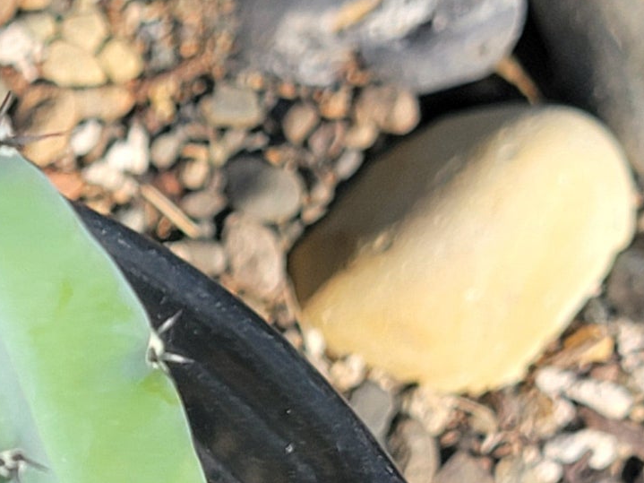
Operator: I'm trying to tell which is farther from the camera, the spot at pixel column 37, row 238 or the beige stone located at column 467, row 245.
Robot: the beige stone located at column 467, row 245
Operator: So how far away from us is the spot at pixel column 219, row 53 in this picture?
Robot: 41.5 cm
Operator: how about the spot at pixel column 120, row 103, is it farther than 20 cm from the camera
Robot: yep
